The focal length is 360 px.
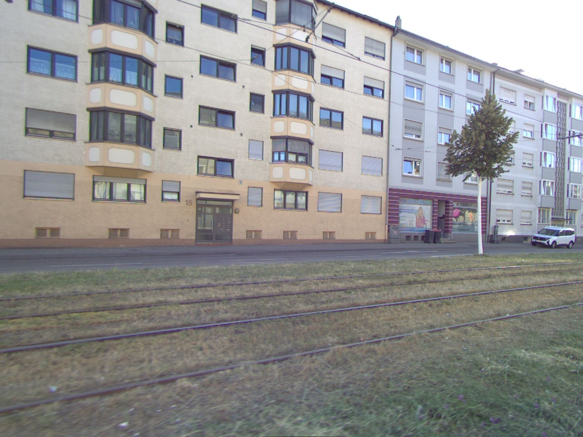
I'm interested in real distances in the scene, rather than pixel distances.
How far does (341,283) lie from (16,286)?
6.43 meters

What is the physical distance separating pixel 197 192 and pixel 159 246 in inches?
151

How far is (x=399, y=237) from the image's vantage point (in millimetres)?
27603

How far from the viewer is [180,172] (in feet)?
66.0

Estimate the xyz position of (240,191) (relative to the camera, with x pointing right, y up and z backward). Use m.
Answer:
(-3.03, 1.53, -21.66)

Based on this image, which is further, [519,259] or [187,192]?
[187,192]

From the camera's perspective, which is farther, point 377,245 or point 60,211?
point 377,245

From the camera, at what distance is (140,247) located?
1672cm

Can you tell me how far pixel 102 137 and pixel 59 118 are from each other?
2153 millimetres

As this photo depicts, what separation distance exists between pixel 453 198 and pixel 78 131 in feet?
90.4

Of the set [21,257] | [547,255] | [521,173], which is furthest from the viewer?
[521,173]

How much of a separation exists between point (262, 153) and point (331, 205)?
5.97 metres

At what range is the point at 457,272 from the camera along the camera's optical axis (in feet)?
34.0

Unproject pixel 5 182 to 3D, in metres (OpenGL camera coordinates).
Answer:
(-12.86, 1.56, -16.66)

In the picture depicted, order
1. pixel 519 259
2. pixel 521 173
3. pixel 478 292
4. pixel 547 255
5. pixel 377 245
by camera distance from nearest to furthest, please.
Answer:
pixel 478 292 < pixel 519 259 < pixel 547 255 < pixel 377 245 < pixel 521 173

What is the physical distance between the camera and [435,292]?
24.6ft

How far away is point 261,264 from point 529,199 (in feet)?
115

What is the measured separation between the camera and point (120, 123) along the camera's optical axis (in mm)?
18179

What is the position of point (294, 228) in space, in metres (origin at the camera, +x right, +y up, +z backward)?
(0.20, -0.62, -23.48)

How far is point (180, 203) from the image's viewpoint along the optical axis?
20.1 metres

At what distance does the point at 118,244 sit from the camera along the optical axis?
57.8ft

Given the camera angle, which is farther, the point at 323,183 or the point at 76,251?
the point at 323,183

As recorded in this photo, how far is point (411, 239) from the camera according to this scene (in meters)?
28.0
